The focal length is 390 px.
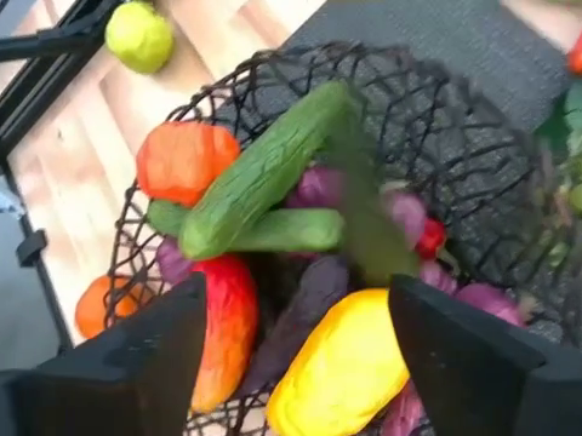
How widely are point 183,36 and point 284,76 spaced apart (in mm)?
155

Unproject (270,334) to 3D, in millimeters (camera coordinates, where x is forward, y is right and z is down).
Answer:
(286, -15, 86)

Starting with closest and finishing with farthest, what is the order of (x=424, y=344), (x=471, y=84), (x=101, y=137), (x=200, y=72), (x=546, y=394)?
1. (x=546, y=394)
2. (x=424, y=344)
3. (x=471, y=84)
4. (x=200, y=72)
5. (x=101, y=137)

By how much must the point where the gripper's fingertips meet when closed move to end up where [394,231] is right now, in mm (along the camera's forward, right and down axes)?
(134, 59, -11)

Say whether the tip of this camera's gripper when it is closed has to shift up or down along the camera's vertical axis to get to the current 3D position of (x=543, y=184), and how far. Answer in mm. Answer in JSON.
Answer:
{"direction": "up", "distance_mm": 37}

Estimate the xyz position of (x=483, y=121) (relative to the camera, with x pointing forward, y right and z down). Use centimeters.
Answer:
(31.6, 14.9, -7.5)

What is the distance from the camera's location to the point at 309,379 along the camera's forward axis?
0.215 meters

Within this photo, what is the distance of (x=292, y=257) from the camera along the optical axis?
29.3 cm

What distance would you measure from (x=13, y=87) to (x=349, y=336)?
2.001 feet

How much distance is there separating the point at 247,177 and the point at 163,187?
0.059 meters

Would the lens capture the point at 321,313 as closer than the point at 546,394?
No

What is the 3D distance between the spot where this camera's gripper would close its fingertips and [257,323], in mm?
208

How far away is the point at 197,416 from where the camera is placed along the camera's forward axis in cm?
29.6

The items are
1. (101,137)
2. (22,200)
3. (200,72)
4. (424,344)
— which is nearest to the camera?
(424,344)

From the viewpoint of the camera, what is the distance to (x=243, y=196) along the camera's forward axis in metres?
0.237

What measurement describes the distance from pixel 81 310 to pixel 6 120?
37.1 cm

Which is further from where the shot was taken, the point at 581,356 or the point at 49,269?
the point at 49,269

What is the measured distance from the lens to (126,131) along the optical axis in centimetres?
47.6

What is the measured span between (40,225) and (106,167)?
14.0cm

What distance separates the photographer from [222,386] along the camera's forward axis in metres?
0.286

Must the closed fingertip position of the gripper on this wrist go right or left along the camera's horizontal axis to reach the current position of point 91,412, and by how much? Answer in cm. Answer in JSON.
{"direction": "left", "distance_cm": 2.7}

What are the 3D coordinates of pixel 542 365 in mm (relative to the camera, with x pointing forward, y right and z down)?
(62, 38, 22)

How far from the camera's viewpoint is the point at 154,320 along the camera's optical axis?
0.241 feet

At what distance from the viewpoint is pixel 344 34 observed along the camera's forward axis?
1.241 feet

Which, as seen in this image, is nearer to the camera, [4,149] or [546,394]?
[546,394]

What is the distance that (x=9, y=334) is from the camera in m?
1.779

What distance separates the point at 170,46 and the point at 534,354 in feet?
1.521
